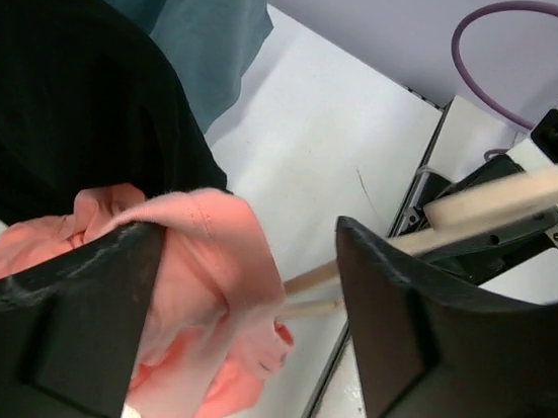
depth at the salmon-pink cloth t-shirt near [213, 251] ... 0.14 meters.
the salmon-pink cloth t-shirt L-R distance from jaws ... Left 0.01 meters.
